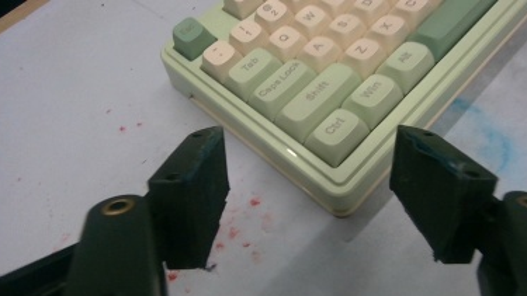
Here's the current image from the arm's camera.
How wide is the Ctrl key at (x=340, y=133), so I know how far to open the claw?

0.9 in.

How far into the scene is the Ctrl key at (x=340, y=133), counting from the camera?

4.8 in.

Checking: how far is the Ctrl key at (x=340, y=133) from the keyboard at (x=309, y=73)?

1.5 in.

